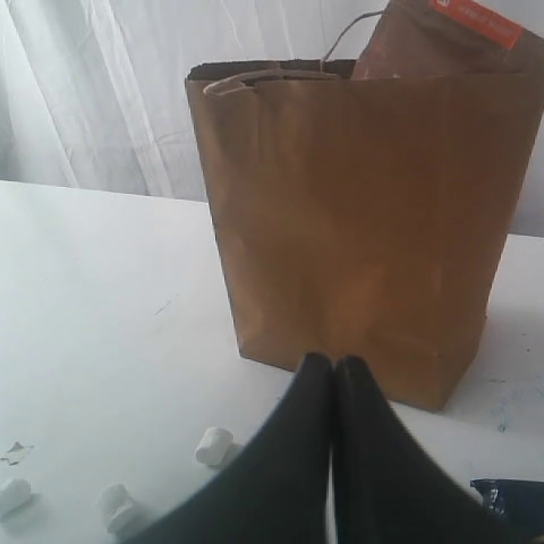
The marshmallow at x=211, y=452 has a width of 0.9 inches.
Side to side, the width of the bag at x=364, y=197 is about 9.8 inches.
